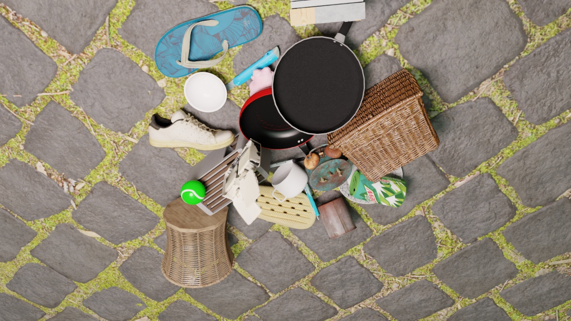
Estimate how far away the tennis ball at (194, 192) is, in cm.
108.7
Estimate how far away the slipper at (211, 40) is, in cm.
98.7
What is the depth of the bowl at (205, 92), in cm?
106.2
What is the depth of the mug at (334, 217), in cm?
124.3
